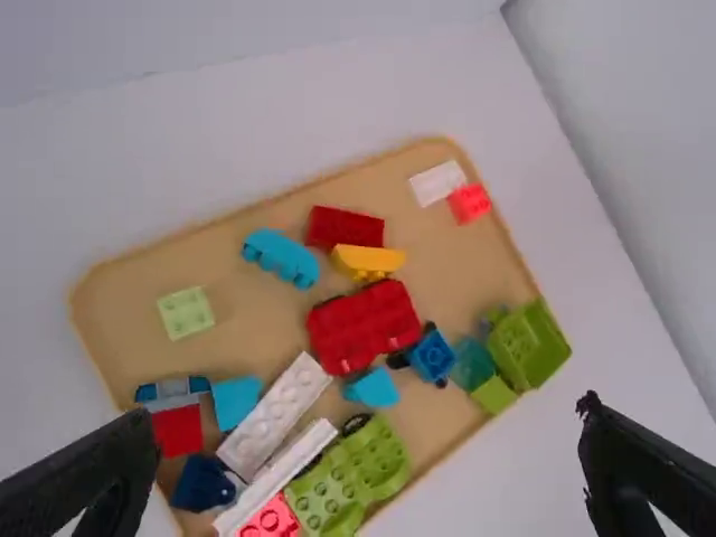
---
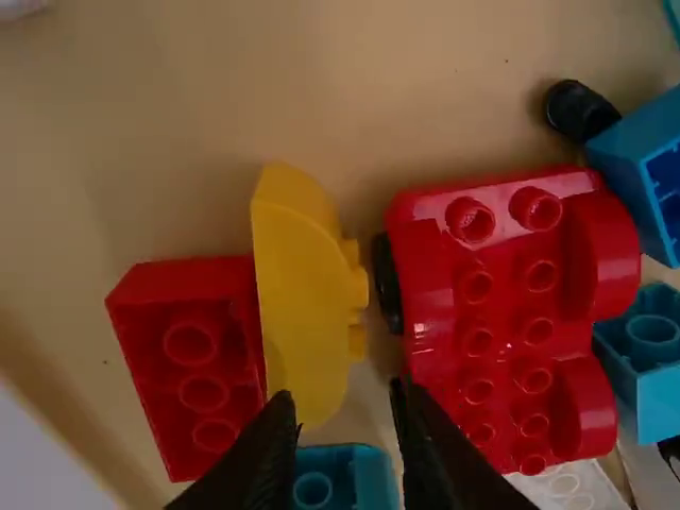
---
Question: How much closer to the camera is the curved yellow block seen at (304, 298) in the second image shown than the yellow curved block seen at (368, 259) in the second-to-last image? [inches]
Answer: 10.7

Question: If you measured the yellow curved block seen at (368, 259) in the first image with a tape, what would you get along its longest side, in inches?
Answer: 2.2

